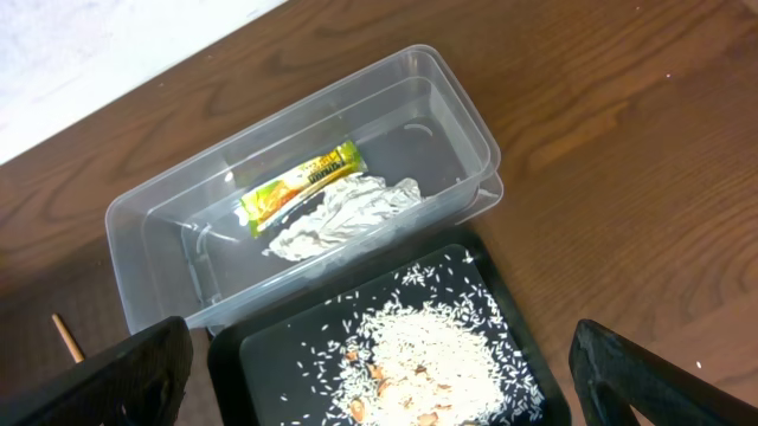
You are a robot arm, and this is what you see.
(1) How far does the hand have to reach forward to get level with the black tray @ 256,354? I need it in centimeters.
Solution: Roughly 21.1 centimeters.
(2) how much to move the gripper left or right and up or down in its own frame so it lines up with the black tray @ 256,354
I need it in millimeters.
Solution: 118 millimeters left; 212 millimeters down.
